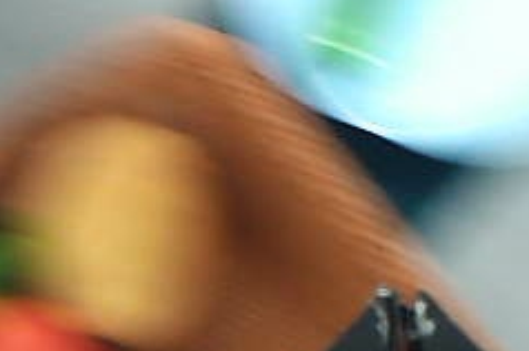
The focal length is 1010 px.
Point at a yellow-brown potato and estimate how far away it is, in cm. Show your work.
Position in the image: (112, 201)
Edges: (13, 192), (221, 261)
Apparent size = √((221 - 13)² + (261 - 192)²) = 219 px
Real size ≈ 9.3 cm
Distance from the camera = focal length × real size / apparent size = 1010 × 9.3 / 219 = 42.9 cm
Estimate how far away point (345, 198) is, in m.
0.424
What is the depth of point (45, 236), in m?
0.410
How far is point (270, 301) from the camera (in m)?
0.452
